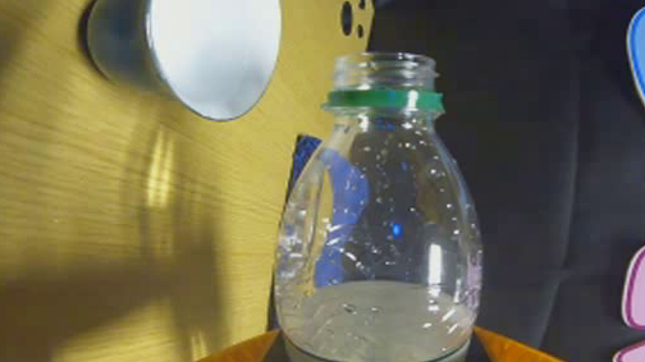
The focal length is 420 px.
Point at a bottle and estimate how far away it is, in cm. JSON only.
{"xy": [378, 266], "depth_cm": 10.7}
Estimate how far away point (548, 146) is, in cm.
57.0
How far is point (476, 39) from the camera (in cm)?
56.6
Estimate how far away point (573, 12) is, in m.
0.502
